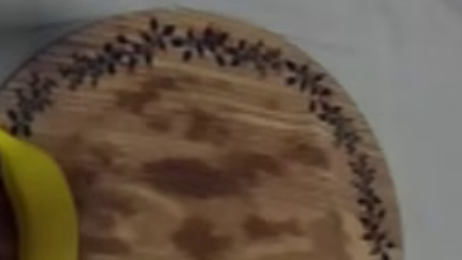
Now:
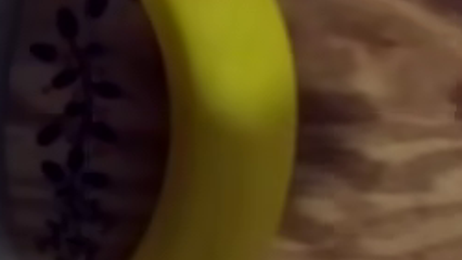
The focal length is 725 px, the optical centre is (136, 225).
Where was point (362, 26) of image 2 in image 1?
[119, 202]
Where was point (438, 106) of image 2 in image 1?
[165, 243]
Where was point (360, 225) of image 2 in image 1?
out of view
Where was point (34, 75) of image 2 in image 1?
out of view
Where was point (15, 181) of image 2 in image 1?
out of view
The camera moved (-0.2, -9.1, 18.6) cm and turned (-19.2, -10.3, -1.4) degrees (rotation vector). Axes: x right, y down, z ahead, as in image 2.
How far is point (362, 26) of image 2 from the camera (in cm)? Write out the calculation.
Match in image 1: (119, 202)
Lens distortion: too large to triangulate
Depth by eye ≈ 20.2 cm
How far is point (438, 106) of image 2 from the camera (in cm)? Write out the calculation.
Match in image 1: (165, 243)
Lens distortion: too large to triangulate
Depth by eye ≈ 21.3 cm
